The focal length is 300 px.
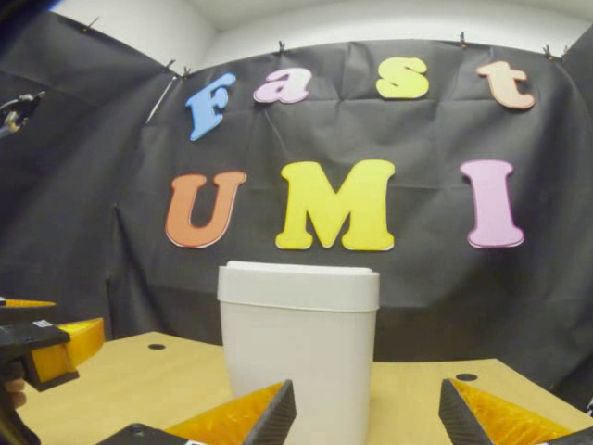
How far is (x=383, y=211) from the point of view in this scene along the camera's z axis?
80.9 cm

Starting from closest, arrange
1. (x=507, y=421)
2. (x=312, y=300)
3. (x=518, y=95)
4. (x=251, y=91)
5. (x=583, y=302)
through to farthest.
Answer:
(x=507, y=421)
(x=312, y=300)
(x=583, y=302)
(x=518, y=95)
(x=251, y=91)

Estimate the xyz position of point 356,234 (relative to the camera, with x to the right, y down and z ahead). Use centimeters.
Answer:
(16.6, 3.6, 81.9)

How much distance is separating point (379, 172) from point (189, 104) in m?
0.940

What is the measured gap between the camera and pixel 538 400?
0.310 metres

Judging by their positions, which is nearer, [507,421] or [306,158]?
[507,421]

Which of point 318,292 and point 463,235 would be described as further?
point 463,235

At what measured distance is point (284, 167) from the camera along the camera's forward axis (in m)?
0.951

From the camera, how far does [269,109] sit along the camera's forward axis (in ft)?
3.434

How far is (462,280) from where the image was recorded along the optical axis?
2.209ft

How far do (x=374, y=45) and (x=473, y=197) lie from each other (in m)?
0.839

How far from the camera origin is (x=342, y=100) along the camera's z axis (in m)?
0.965

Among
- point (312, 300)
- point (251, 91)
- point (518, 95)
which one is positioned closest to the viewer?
point (312, 300)

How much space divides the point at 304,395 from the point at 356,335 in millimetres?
107

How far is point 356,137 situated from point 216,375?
0.850 meters

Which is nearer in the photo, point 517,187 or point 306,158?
point 517,187

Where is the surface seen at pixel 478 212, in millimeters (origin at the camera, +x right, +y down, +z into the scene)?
(480, -42, 692)

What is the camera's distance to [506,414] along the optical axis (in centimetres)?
7.4

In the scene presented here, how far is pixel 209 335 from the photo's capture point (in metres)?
0.881

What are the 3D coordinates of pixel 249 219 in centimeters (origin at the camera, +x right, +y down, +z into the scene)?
(-15.0, -1.4, 94.1)

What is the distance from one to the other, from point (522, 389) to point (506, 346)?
0.838 feet

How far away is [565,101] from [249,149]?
3.711ft

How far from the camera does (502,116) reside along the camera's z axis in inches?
28.92
